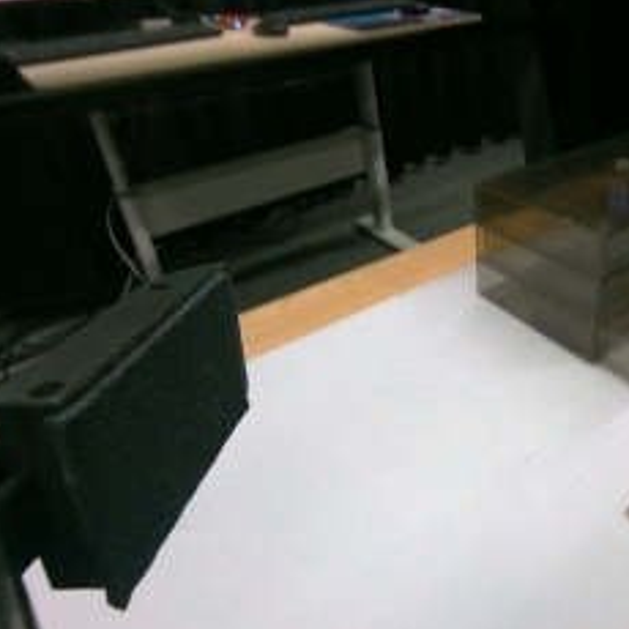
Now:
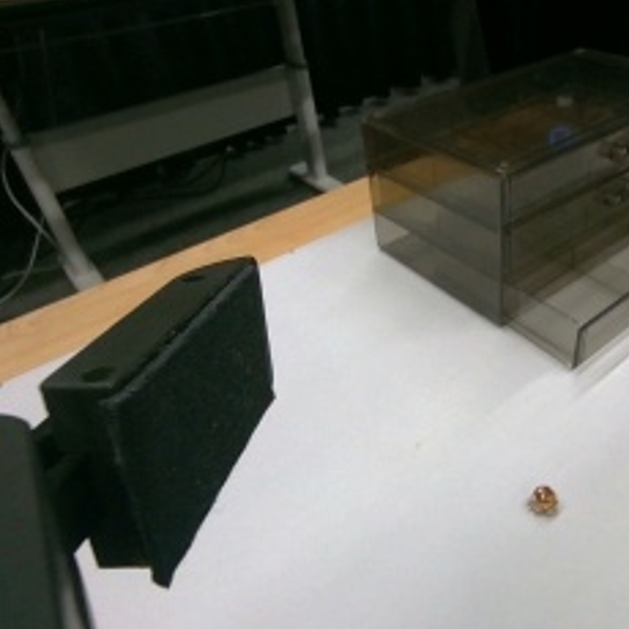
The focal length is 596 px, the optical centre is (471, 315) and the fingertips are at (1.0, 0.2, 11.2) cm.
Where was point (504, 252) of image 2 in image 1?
[601, 299]
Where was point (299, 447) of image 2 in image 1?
[419, 460]
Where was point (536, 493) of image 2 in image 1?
out of view
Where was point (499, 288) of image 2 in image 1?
[593, 330]
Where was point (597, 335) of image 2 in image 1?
out of view
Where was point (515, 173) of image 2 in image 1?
[615, 231]
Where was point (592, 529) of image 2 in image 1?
out of view
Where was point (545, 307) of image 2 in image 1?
out of view
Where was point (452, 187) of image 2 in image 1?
[551, 240]
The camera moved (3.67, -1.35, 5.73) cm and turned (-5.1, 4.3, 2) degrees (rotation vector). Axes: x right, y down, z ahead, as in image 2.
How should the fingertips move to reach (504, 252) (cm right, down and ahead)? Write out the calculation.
In image 1: (601, 299)
Lens distortion: small
Corrected for the turn = (601, 299) rotated by (5.1, -4.3, -2) degrees = (554, 242)
Shift in x = 554 - 504 = 50 px
Pixels from centre = 554 - 471 = 83 px
Depth = (focal length · move right - pixels from centre · move ahead) / shift = (596 · 3.67 - 83 · 5.73) / 50 = (2187.32 - 475.59) / 50 = 1711.73 / 50 = 34.2 cm
Right of the camera = (x - centre x) · depth / focal length = (504 - 471) · 34.2 / 596 = 1.9 cm
Down from the camera = (y - centre y) · depth / focal length = (252 - 315) · 34.2 / 596 = -3.6 cm
Offset = (right, down, depth) - fingertips = (1.9, -3.6, 34.2) - (1.0, 0.2, 11.2) = (0.9, -3.8, 23.0) cm
Between the fingers? no
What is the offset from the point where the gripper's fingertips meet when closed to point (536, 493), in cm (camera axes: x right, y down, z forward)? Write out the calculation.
In image 1: out of view, so can't triangulate
Estimated depth ≈ 27.6 cm
Right of the camera = (x - centre x) · depth / focal length = (536 - 471) · 27.6 / 596 = 3.0 cm
Down from the camera = (y - centre y) · depth / focal length = (493 - 315) · 27.6 / 596 = 8.2 cm
Offset = (right, down, depth) - fingertips = (3.0, 8.2, 27.6) - (1.0, 0.2, 11.2) = (2.0, 8.0, 16.4) cm
Between the fingers? no
